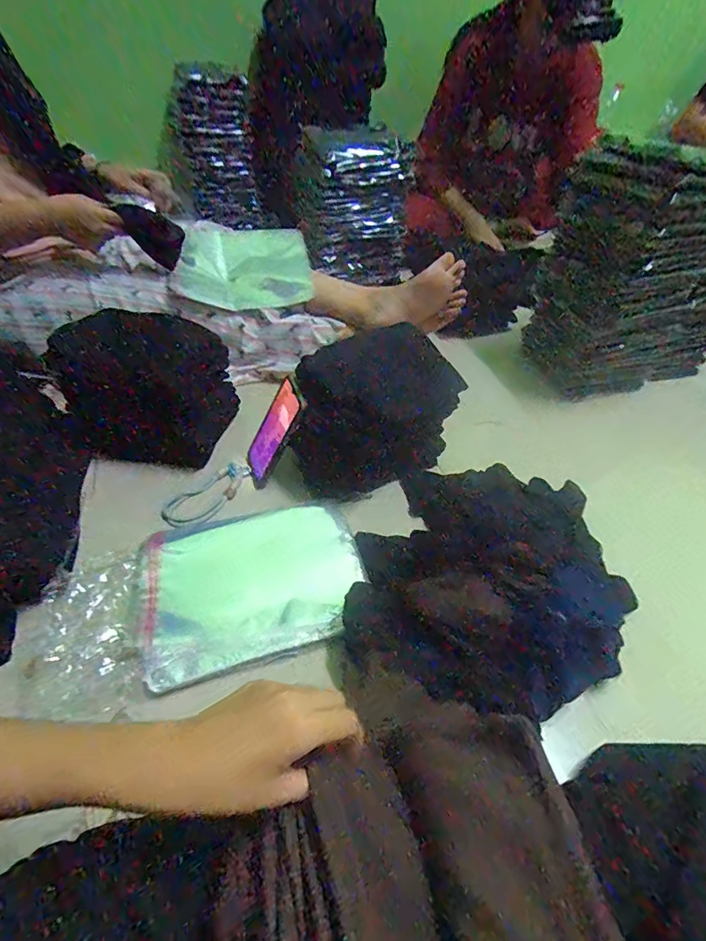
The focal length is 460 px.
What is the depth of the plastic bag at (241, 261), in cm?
88.2
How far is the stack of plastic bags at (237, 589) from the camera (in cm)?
59.0
